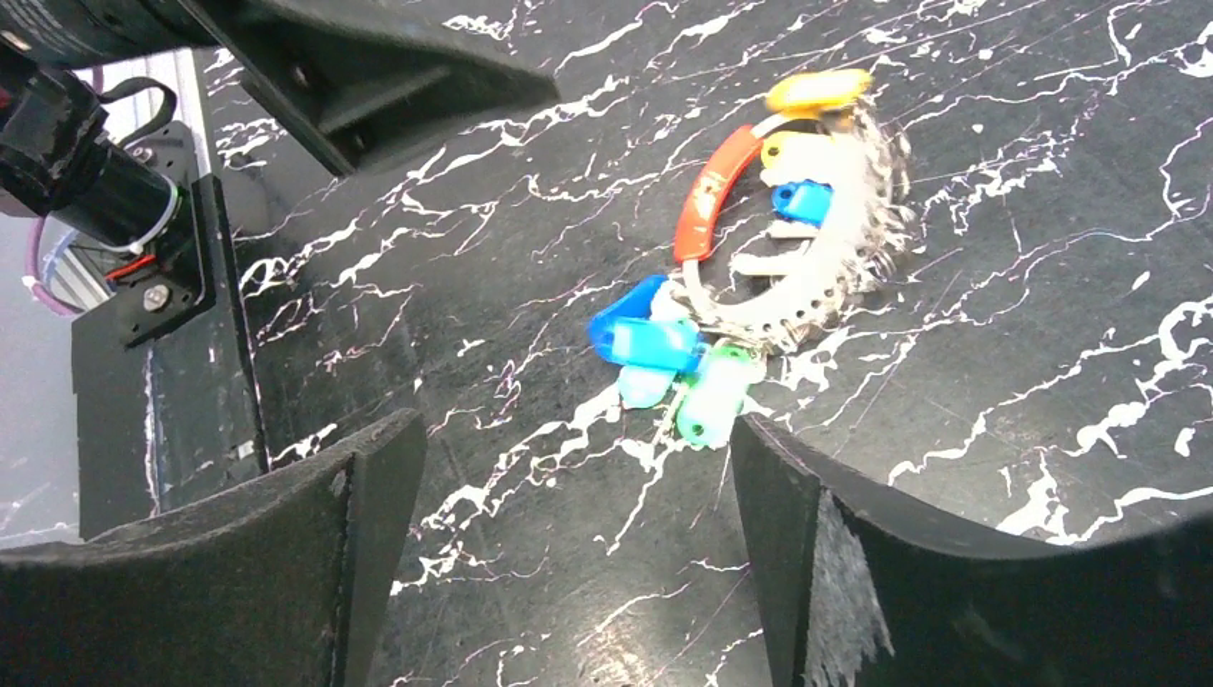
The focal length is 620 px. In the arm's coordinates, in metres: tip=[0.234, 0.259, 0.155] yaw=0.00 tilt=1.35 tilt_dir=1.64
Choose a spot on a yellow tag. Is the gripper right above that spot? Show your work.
Yellow tag: pixel (814, 92)
Going straight down, the gripper lands at: (675, 528)
Error right in the image ≈ 0.088 m
Error up in the image ≈ 0.193 m
Image right, in the arm's axes = (cos(yaw), sin(yaw)) = (cos(0.00), sin(0.00)) = (1.000, 0.000)
Image up, in the arm's axes = (-sin(yaw), cos(yaw)) = (0.000, 1.000)
Move = error right × image right + error up × image up = 0.088 × (1.000, 0.000) + 0.193 × (0.000, 1.000) = (0.088, 0.193) m
Target = tip + move = (0.234, 0.259) + (0.088, 0.193) = (0.322, 0.452) m
Distance to move = √(0.088² + 0.193²) = 0.212 m
Lined up (within 0.02 m)? 0.212 ≥ 0.02, so no
